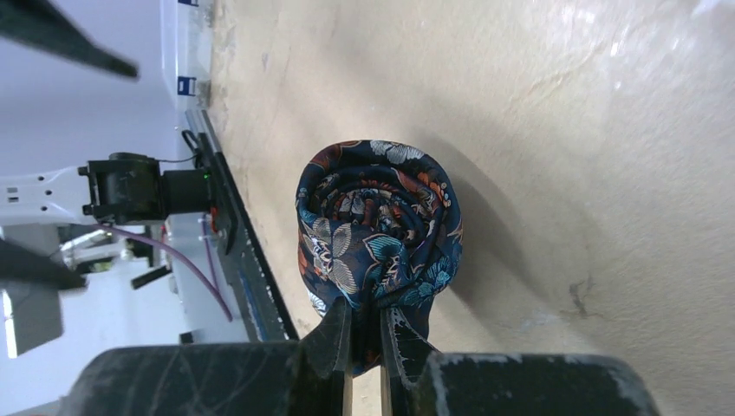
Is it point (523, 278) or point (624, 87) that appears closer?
point (624, 87)

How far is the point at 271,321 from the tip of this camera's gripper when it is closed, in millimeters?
302

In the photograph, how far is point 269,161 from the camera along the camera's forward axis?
1.257ft

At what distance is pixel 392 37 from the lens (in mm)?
211

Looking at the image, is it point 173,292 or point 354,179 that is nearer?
point 354,179

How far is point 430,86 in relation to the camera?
0.626ft

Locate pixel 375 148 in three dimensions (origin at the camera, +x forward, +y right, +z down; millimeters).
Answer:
(163, 1, -28)

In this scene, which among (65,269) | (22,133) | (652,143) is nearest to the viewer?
(652,143)

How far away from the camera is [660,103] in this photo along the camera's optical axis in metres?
0.113

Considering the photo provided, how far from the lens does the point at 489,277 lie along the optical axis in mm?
173

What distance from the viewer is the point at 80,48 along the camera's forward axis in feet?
0.424

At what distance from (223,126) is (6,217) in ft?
0.827

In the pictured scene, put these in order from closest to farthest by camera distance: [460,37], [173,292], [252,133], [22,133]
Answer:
[460,37] → [252,133] → [22,133] → [173,292]

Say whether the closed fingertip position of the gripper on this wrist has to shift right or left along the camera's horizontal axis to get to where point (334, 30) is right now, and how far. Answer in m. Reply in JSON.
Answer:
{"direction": "left", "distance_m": 0.025}

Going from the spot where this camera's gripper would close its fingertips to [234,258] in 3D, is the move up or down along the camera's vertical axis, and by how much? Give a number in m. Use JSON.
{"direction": "down", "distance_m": 0.026}

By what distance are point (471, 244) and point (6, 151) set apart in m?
0.847

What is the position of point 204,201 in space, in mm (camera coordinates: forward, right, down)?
(528, -240, -15)

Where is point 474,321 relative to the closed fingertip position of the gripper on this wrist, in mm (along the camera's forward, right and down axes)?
(36, 51, 17)

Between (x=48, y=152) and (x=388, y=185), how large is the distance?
0.813 metres

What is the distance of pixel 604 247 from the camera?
0.131 metres

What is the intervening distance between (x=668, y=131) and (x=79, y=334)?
3.192 m

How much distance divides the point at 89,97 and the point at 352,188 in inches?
28.71

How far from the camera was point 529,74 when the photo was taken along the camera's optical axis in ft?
0.482

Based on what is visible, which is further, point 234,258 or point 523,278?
point 234,258

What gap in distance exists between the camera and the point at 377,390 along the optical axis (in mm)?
260

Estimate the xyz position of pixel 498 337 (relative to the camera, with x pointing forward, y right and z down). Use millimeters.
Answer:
(172, 57, 57)

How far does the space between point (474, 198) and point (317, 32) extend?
0.612 ft
